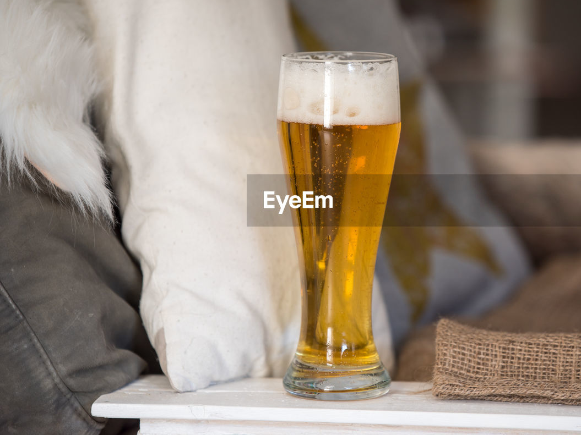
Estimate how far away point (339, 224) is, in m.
0.984
